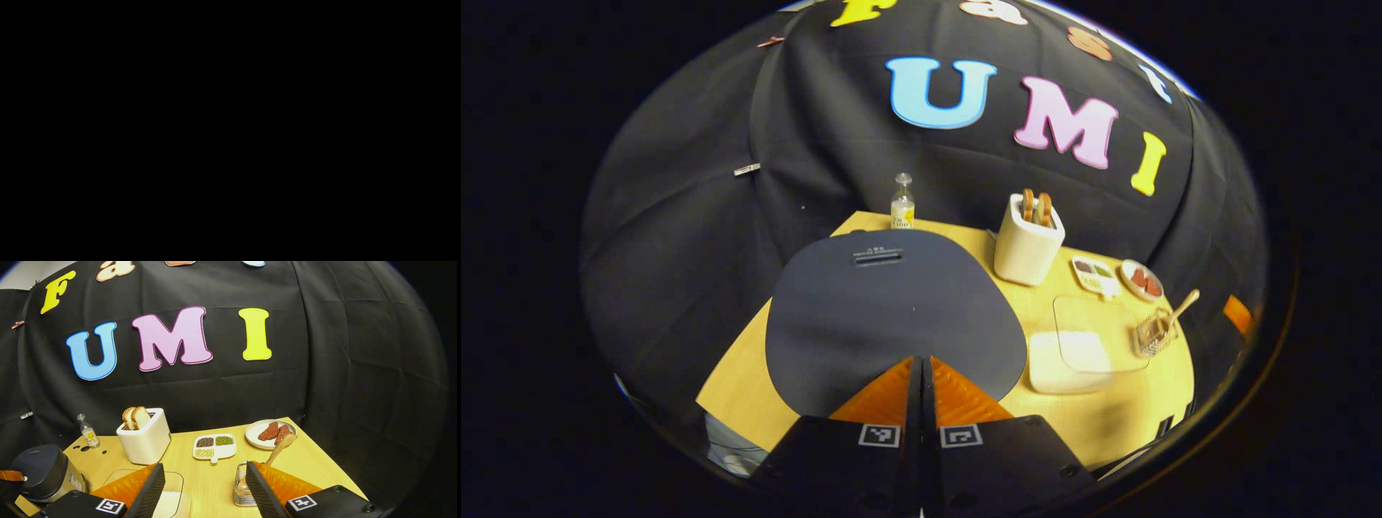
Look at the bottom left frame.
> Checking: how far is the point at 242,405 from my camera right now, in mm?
Estimated at 868 mm.
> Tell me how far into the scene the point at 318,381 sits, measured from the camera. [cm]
91.3 cm or so.
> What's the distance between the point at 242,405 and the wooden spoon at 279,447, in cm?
56.5 cm or so.
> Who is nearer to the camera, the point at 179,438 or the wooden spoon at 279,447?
The wooden spoon at 279,447 is closest.
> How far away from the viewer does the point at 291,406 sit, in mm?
Roughly 959 mm from the viewpoint.
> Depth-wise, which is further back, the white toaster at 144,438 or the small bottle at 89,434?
The small bottle is the more distant one.
